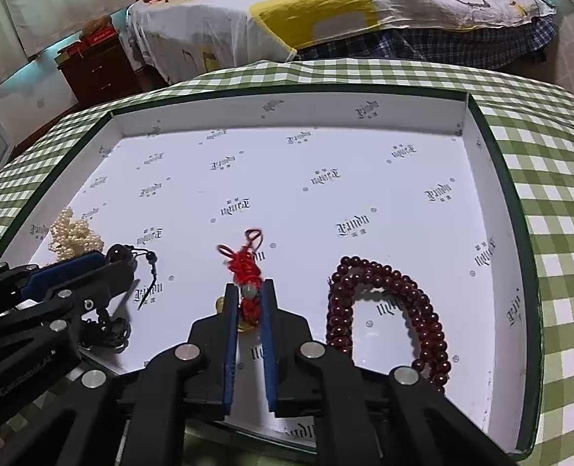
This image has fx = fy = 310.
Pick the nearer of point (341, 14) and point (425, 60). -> point (341, 14)
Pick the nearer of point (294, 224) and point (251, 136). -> point (294, 224)
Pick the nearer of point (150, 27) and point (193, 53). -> point (193, 53)
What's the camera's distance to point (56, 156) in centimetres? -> about 29.6 centimeters
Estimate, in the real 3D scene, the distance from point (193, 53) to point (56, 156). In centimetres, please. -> about 44.6 centimeters
